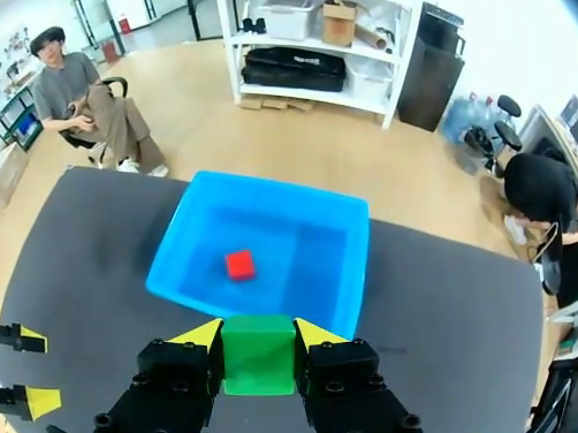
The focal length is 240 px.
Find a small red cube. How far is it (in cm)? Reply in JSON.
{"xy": [240, 265], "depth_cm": 29.0}
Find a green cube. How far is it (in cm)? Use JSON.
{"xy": [258, 341], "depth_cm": 9.4}
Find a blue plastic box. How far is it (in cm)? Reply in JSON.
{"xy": [304, 234], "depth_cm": 33.5}
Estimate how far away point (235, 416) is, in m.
0.236
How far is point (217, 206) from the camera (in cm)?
35.0
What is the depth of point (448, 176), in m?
1.247
